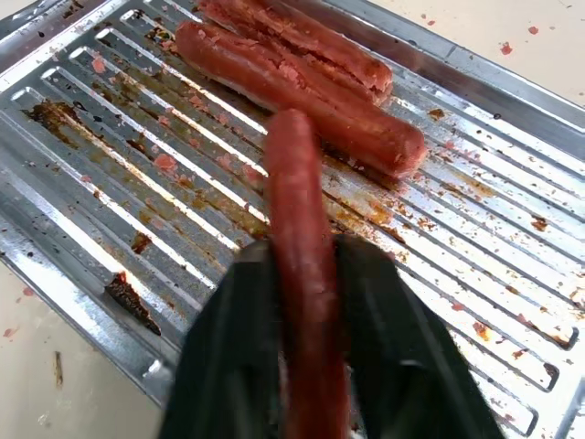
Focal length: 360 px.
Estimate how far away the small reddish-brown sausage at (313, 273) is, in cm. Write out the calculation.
Physical span ~ 1.3 cm
Endpoints: (281, 276), (336, 272)
Span in pixels = sqrt((336 - 281)**2 + (276 - 272)**2) = 55 px
Distance from the camera = focal length * physical span / span in pixels = 360 * 1.3 / 55 = 8.5 cm
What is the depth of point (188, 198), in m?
0.120
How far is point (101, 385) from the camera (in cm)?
9.9
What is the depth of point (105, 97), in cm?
13.5
